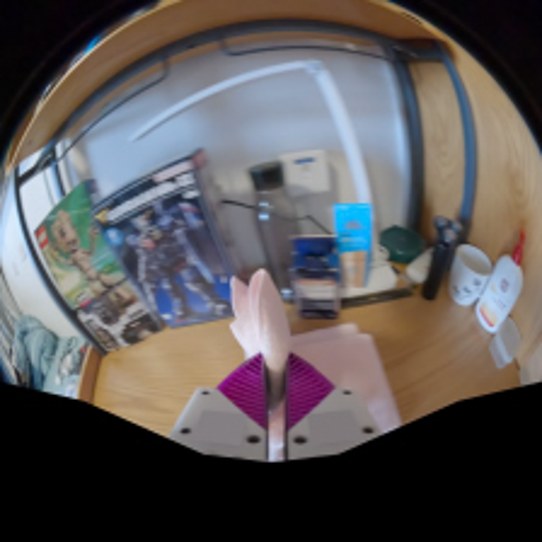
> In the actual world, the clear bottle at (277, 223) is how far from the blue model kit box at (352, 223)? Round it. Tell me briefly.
~4 in
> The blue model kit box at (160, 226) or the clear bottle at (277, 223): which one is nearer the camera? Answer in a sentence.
It looks like the blue model kit box is nearer.
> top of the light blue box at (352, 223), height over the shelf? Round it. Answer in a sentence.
It reaches 7 in.
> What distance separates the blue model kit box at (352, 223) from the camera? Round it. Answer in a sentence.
The depth is 12 in.
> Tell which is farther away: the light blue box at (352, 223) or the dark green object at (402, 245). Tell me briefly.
The dark green object, I'd say.
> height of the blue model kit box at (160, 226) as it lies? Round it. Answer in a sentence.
I'd say 12 in.
